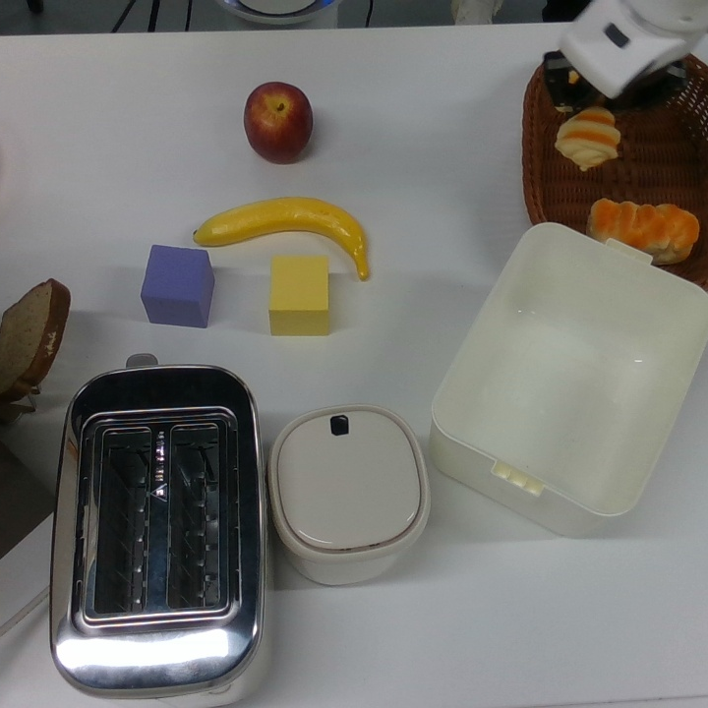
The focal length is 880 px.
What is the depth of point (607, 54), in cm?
68.4
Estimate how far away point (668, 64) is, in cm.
73.9
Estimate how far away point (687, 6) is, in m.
0.65
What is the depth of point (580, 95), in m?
0.83
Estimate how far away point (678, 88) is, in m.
0.81
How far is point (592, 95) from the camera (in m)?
0.82
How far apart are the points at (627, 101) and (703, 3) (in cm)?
19.0
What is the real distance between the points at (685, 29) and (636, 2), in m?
0.04
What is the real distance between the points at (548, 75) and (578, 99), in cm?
5.3
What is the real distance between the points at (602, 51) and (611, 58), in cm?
0.9
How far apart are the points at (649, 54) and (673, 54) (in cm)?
3.0
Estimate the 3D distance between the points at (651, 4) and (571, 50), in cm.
6.6
